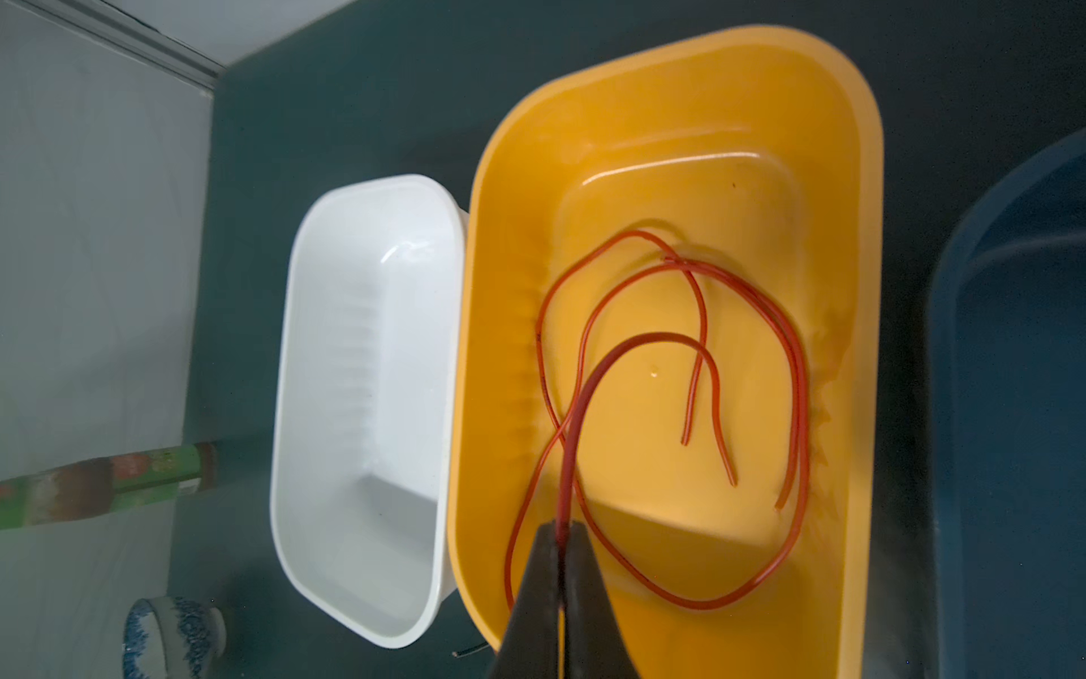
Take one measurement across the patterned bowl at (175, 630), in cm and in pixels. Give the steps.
Real span ≈ 10.7 cm
Edge pixels: (124, 637), (225, 637)
Span in the image = 225 - 124 = 101 px
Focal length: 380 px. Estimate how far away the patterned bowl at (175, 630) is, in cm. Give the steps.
Depth = focal length * real span / span in the image = 380 * 10.7 / 101 = 40.3 cm
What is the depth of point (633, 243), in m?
0.21
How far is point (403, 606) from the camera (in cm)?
22.3
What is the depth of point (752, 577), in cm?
17.7
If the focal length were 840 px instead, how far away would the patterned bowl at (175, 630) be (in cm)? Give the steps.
Depth = focal length * real span / span in the image = 840 * 10.7 / 101 = 89.0 cm
